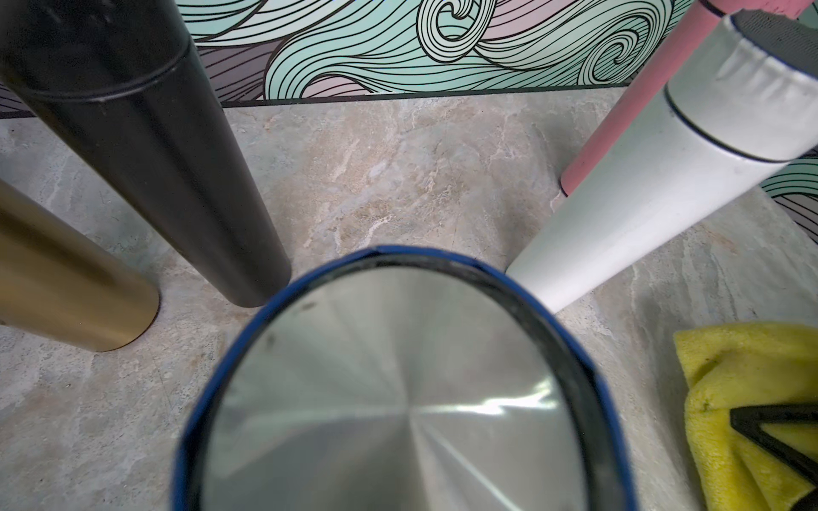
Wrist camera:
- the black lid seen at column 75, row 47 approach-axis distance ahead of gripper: 47mm.
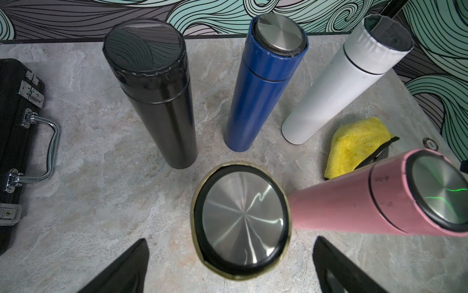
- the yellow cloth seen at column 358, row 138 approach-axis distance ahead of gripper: 261mm.
